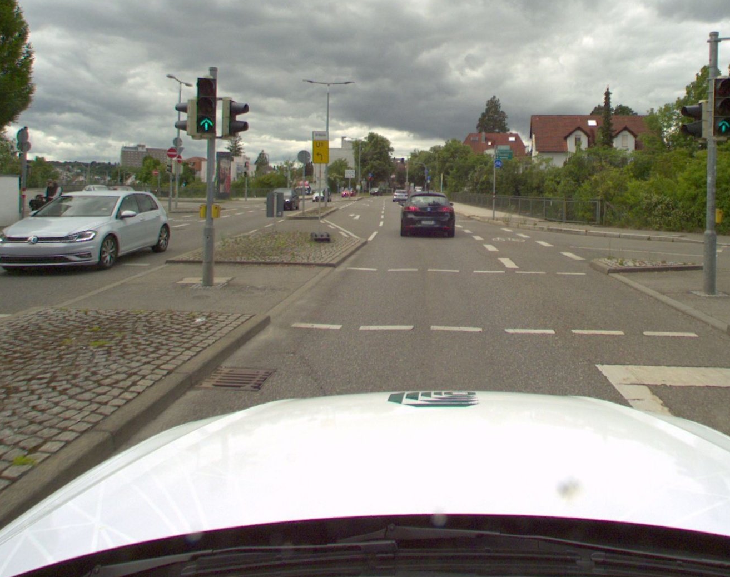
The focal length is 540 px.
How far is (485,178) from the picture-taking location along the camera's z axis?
58346 millimetres

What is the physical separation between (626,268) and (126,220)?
384 inches

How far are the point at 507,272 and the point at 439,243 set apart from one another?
524 centimetres

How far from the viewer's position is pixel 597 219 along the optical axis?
21.0 metres

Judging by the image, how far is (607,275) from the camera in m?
9.26

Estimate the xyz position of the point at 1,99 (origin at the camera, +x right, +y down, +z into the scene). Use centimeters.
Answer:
(-1226, -644, 1906)

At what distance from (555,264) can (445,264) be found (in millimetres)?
2229

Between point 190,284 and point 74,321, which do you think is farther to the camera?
point 190,284

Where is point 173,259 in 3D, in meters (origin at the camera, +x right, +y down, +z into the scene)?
(-3.60, -0.61, 10.95)

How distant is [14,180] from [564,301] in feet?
59.2

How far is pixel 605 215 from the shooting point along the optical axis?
2066 cm

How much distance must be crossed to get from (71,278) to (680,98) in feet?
181

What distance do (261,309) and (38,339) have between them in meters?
2.22

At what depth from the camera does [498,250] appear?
13024mm

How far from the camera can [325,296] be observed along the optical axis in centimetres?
787

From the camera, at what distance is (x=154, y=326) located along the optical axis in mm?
5737

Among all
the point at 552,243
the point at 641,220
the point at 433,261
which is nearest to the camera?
the point at 433,261

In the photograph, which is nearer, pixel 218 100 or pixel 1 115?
pixel 218 100

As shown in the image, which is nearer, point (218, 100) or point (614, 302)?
point (614, 302)

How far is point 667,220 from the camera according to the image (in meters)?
18.1

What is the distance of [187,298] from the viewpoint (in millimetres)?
7528

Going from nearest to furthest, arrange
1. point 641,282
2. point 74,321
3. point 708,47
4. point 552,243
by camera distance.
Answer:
point 74,321
point 708,47
point 641,282
point 552,243

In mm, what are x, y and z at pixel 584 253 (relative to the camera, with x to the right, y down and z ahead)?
(5401, -830, 12714)
